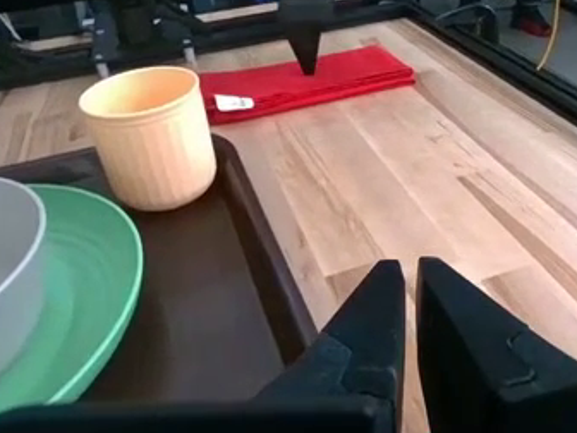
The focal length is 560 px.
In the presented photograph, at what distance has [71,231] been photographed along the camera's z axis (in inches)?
15.99

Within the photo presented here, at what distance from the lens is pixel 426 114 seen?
0.535m

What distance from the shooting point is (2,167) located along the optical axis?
1.672 ft

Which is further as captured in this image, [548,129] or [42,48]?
[42,48]

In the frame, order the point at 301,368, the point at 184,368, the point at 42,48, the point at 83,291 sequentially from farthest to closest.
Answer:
the point at 42,48, the point at 83,291, the point at 184,368, the point at 301,368

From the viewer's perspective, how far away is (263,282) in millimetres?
359

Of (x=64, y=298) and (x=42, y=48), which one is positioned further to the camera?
(x=42, y=48)

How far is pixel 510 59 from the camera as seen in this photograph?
1.975 ft

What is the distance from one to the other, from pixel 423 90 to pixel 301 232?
262 millimetres

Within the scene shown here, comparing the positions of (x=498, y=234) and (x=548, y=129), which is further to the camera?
(x=548, y=129)

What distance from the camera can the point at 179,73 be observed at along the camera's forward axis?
43.9 cm

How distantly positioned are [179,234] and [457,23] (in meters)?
0.492

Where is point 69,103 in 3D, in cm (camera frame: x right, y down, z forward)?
(-24.4, -12.8, 65.0)

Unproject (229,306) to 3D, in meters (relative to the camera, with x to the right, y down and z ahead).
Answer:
(-0.035, 0.055, 0.354)

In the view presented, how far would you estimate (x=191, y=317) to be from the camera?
0.351 m

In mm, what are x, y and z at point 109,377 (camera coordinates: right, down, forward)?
(-97, 88, 324)

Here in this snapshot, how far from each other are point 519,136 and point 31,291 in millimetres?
398

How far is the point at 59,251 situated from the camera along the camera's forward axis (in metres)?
0.405

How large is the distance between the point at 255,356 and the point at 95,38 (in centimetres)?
57.8

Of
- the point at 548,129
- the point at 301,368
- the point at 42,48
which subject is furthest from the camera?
the point at 42,48

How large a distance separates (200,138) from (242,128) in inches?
5.25

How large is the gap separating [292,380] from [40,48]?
2.702 feet

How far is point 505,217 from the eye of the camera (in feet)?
1.287
